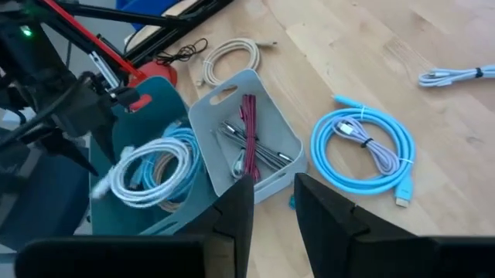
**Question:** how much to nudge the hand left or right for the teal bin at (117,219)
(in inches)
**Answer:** Left 9.2 inches

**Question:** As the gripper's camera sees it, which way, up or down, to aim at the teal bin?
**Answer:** Down

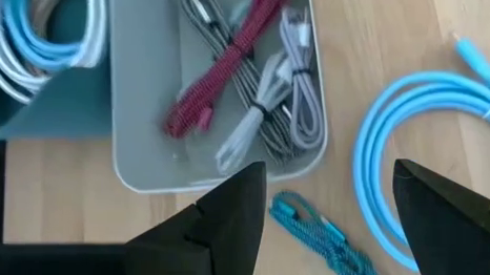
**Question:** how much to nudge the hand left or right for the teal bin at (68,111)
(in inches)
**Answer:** Left 6.8 inches

